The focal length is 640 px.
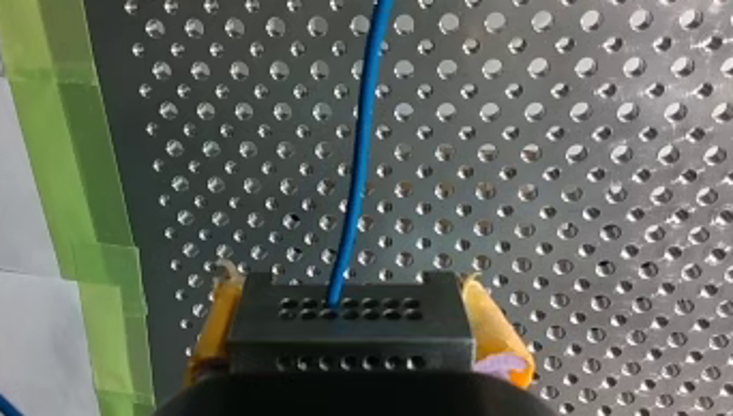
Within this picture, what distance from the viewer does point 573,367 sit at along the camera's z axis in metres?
0.357

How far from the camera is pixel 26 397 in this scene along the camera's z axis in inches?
16.91

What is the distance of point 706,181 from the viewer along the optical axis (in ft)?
1.004

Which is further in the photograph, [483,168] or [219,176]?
[219,176]

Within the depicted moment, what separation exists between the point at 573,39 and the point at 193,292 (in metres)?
0.241

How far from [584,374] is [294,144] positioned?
0.201 metres

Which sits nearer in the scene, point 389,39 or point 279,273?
point 389,39

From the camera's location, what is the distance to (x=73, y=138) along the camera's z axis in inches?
13.34

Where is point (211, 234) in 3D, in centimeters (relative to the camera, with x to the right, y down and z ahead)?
(-8.6, 1.5, 35.2)

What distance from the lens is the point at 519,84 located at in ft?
0.979

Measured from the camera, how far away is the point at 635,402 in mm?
361

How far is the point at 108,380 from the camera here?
40.8cm

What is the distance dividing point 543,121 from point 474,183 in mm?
43

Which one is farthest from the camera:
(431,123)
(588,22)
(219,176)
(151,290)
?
(151,290)

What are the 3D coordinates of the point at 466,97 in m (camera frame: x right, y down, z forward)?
(0.046, -0.052, 0.304)

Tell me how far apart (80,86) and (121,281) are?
0.380 feet

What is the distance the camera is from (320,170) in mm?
328

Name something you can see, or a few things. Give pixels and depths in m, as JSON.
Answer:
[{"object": "silver perforated metal table", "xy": [635, 206], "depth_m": 0.315}]
